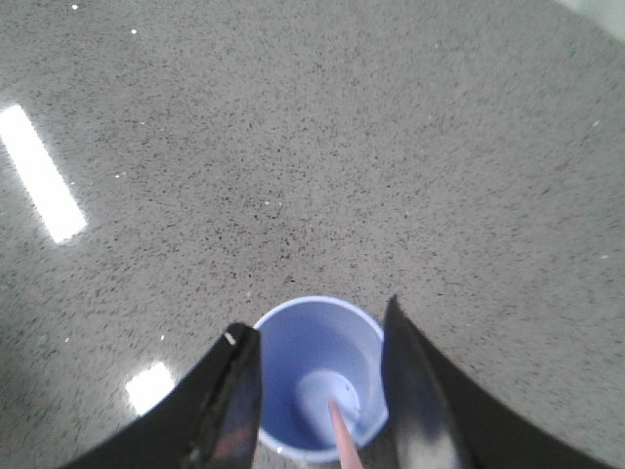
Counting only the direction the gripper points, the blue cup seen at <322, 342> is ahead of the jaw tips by 6in.
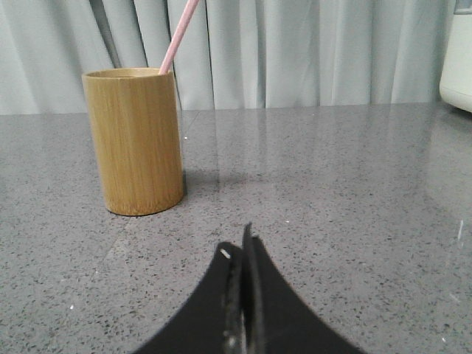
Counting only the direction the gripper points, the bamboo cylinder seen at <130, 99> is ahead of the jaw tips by 8in.
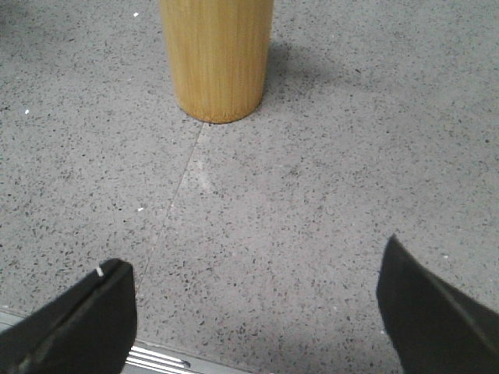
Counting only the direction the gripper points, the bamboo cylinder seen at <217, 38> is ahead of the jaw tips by 7in.
